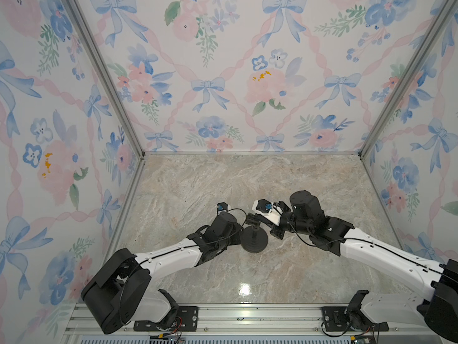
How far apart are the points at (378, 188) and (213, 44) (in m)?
0.997
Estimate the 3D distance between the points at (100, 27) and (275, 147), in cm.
89.1
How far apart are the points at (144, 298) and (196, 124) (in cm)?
79.5
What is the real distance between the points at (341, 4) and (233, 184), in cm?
78.2
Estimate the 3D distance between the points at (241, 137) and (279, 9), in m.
0.563
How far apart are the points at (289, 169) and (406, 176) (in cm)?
48.7
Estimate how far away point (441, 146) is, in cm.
78.9
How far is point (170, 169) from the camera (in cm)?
115.8
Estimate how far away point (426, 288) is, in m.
0.427
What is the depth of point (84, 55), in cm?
82.8
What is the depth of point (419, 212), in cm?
89.6
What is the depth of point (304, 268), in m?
0.864
